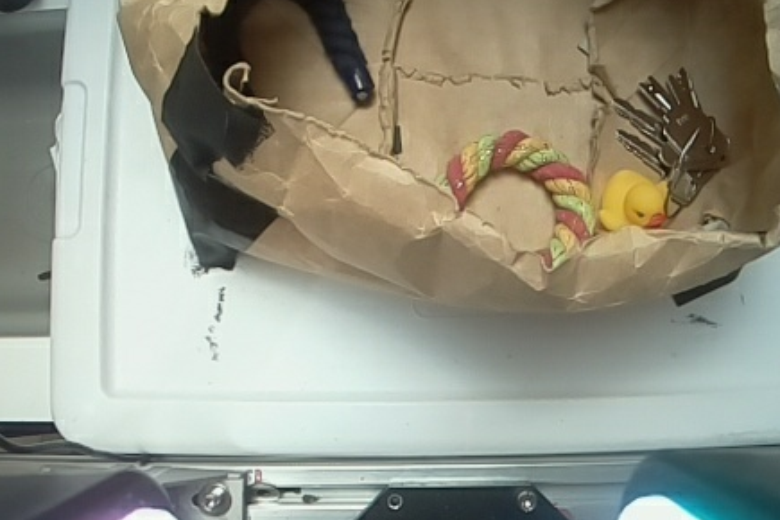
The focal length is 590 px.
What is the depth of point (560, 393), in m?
0.29
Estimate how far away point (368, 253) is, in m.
0.20
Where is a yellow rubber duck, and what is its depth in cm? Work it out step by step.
Pixel: (633, 199)
Opposite edges: (601, 200), (666, 200)
Apparent span = 666 − 601 = 65 px
True span ≈ 2.9 cm
Depth = focal length × true span ÷ apparent span = 590 × 2.9 ÷ 65 = 26.3 cm
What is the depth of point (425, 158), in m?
0.30
